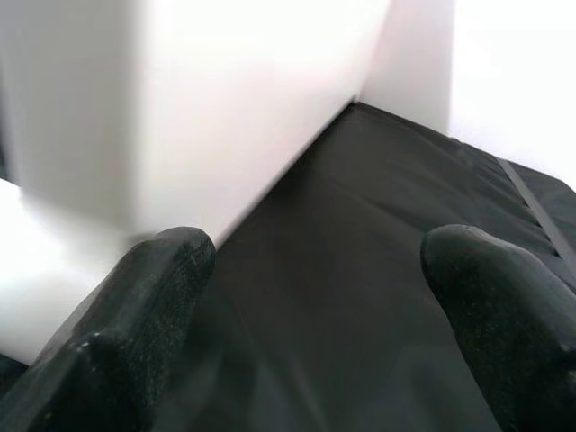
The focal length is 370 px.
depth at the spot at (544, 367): 6 cm.
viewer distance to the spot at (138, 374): 6 cm.
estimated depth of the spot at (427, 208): 32 cm.
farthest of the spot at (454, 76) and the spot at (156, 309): The spot at (454, 76).
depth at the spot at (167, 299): 7 cm.
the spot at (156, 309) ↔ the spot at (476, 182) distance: 43 cm.
